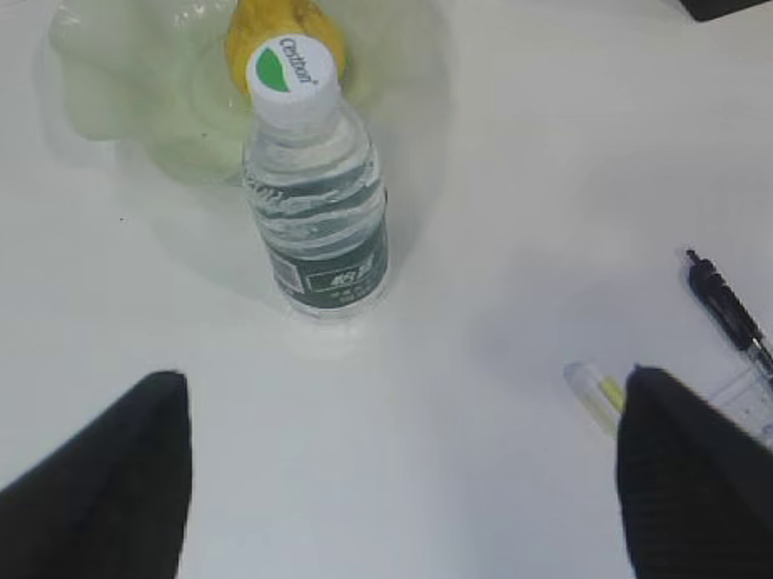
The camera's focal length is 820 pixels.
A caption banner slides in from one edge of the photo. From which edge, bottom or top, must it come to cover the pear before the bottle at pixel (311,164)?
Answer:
top
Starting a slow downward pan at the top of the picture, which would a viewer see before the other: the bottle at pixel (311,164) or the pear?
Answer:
the pear
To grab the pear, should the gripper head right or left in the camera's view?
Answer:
left
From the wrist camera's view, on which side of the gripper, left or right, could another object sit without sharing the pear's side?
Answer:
right
